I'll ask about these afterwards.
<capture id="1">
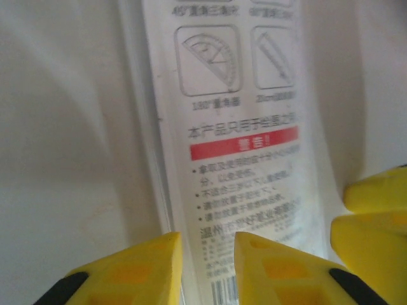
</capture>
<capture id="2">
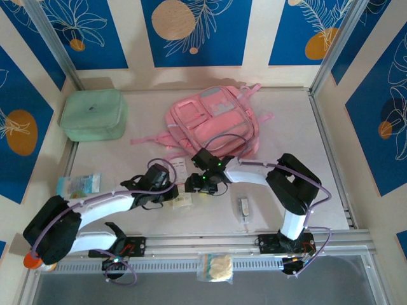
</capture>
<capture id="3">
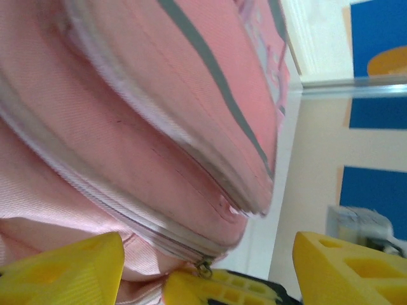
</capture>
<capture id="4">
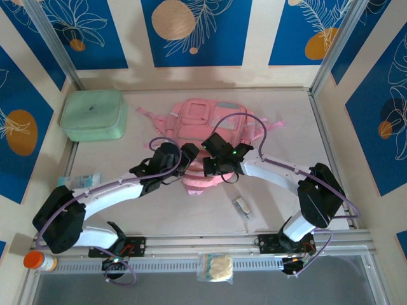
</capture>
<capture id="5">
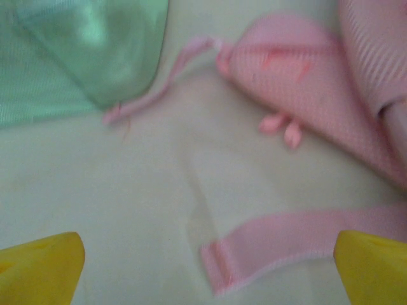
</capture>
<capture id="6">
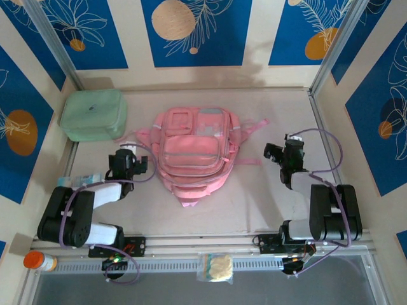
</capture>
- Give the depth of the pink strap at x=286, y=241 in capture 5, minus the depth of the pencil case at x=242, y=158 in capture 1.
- 28 millimeters
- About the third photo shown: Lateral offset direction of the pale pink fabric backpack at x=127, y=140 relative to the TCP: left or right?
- left
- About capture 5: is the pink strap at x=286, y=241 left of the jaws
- no
